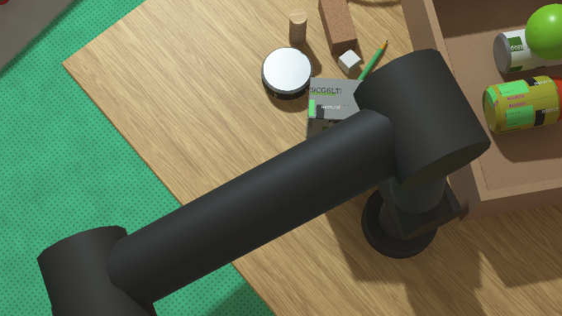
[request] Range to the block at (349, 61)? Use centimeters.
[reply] The z-distance from the camera to the block at (349, 61) is 115.3 centimeters.
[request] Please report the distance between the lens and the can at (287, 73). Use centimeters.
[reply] The distance between the lens and the can at (287, 73) is 113.7 centimeters.
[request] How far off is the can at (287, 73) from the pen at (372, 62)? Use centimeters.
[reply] The actual distance between the pen at (372, 62) and the can at (287, 73) is close to 14.8 centimeters.
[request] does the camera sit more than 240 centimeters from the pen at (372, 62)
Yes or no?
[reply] No.
